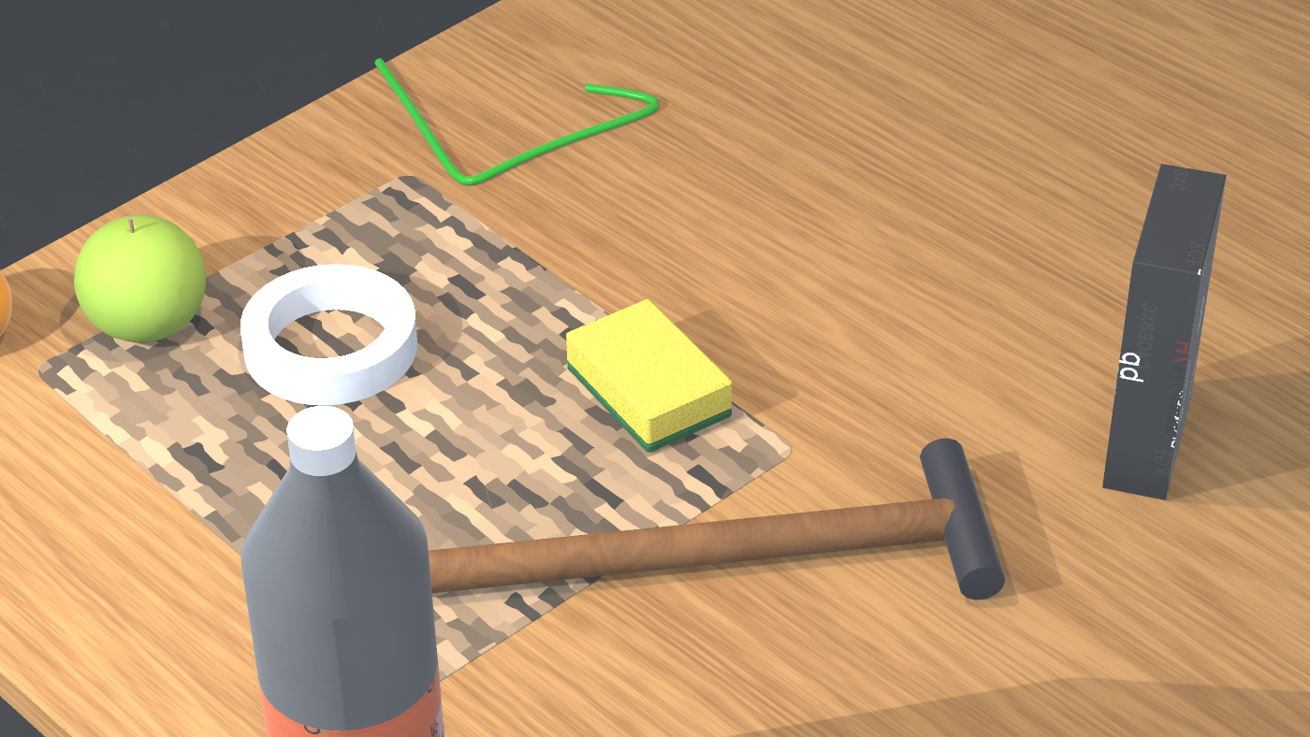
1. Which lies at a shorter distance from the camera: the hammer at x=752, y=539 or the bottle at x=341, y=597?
Looking at the hammer at x=752, y=539 and the bottle at x=341, y=597, what sits nearer the lens is the bottle.
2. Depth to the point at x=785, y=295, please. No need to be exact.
From the lens, the point at x=785, y=295 is about 6 ft away.
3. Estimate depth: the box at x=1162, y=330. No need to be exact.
The depth of the box at x=1162, y=330 is 5 ft.
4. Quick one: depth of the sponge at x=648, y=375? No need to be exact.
The estimated depth of the sponge at x=648, y=375 from the camera is 6 ft.
